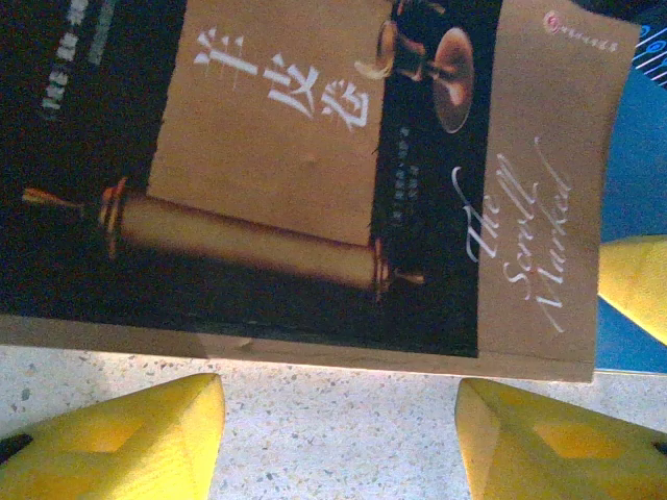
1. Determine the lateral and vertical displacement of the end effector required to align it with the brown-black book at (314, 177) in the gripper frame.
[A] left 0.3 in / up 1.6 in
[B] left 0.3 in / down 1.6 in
A
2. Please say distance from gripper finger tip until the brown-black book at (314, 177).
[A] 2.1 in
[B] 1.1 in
A
